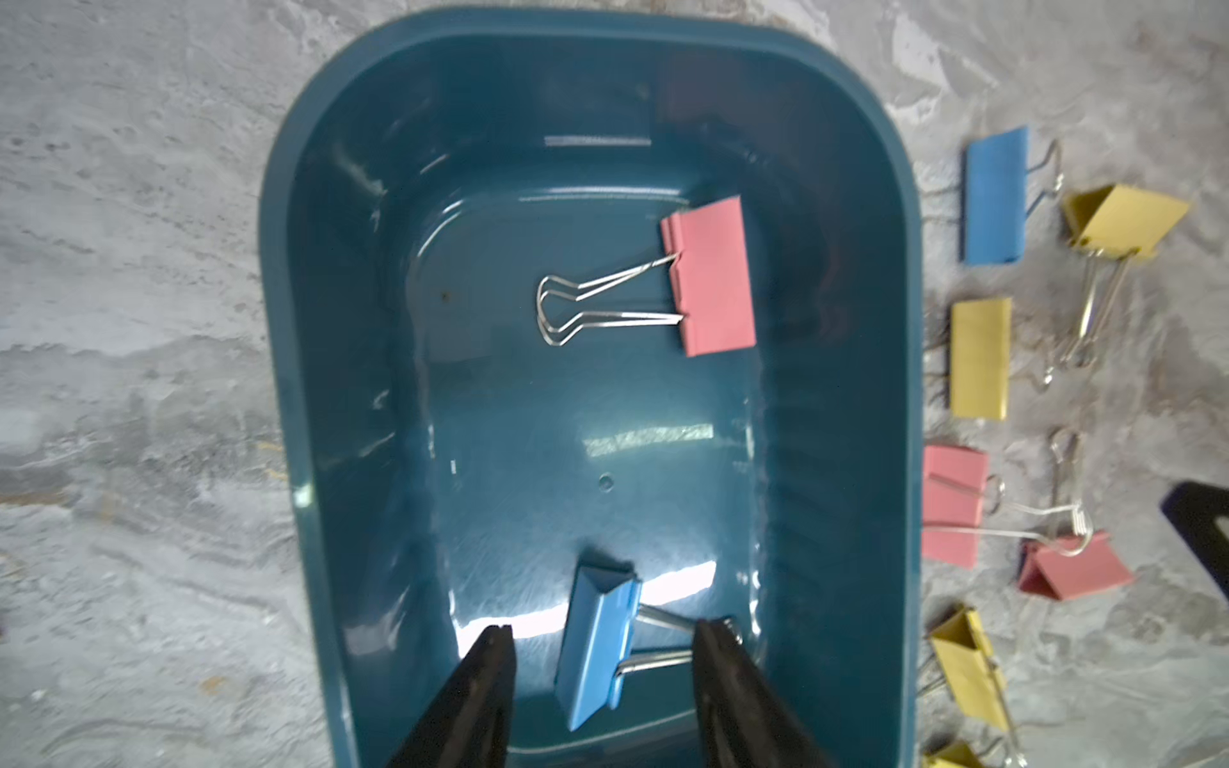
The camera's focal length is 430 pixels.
If the pink clip at pixel x=710, y=278 and the yellow clip at pixel x=979, y=318 swapped places, which one would move leftward in the picture, the pink clip at pixel x=710, y=278 or the yellow clip at pixel x=979, y=318?
the yellow clip
If the photo were rotated 180 degrees, which side of the yellow clip at pixel x=979, y=318 would the pink clip at pixel x=710, y=278 be on, left or right?
right
